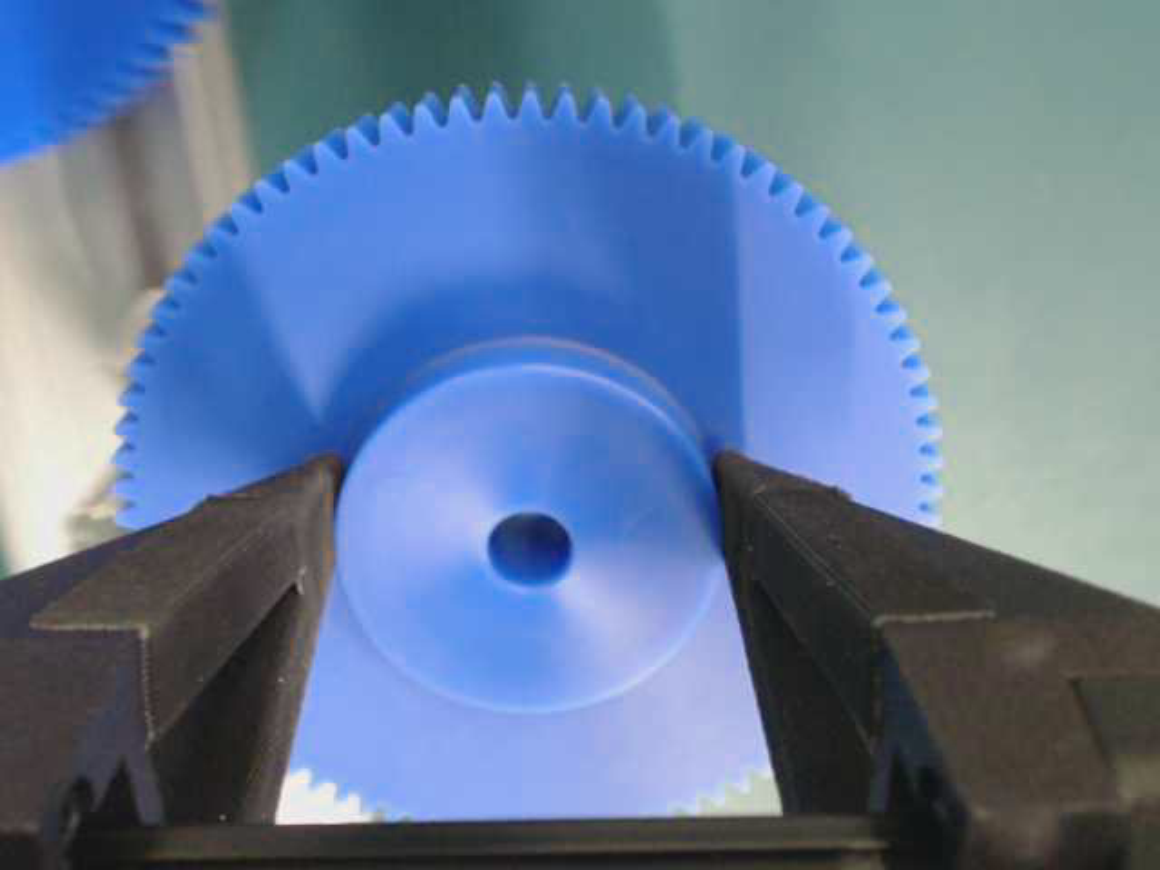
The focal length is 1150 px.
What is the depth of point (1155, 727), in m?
0.09
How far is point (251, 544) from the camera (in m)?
0.13
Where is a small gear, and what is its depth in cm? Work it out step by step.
Pixel: (526, 526)
Edge pixels: (329, 604), (848, 237)
Size in the image = √((848 - 329)² + (604 - 237)²) = 636 px
Actual size ≈ 8.7 cm
Distance = focal length · actual size / size in the image = 1150 · 8.7 / 636 = 15.7 cm
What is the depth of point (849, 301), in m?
0.16
